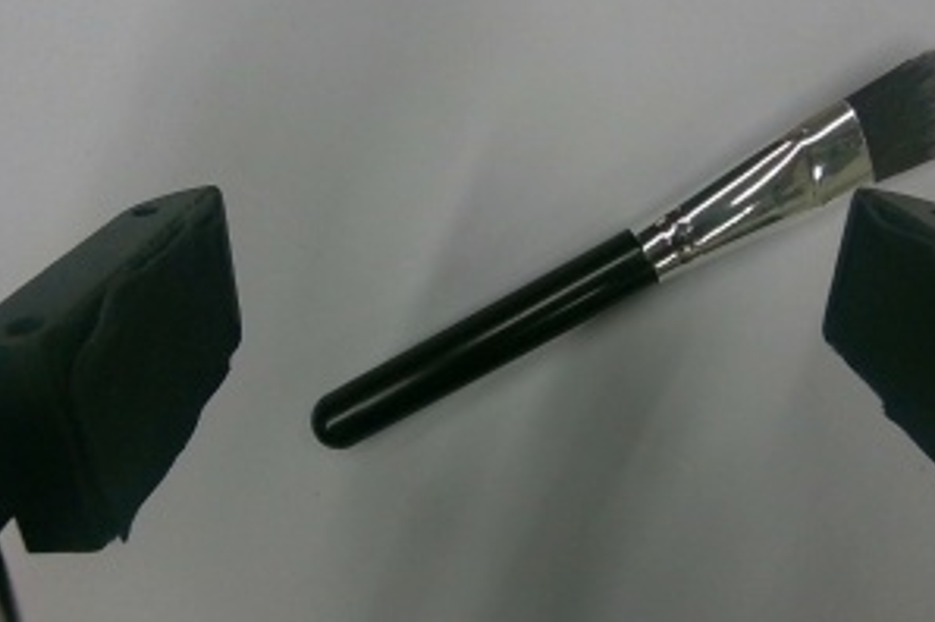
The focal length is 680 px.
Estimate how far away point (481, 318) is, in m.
0.137
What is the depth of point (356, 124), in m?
0.149
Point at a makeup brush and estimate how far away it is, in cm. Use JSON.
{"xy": [895, 124], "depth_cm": 12.8}
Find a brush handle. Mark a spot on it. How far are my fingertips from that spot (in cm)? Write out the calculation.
Where the fingertips would meet: pixel (544, 257), depth ≈ 11.2 cm
Brush handle: pixel (550, 306), depth ≈ 13.4 cm
Ahead = object depth - fingertip depth = 13.4 - 11.2 = 2.2 cm
Right of the fingertips ≈ 0.3 cm
Down from the fingertips ≈ 1.0 cm
Straight-line distance = sqrt(ahead^2 + right^2 + down^2) = sqrt(2.2^2 + 0.3^2 + 1.0^2) = 2.4 cm
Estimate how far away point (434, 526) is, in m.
0.151
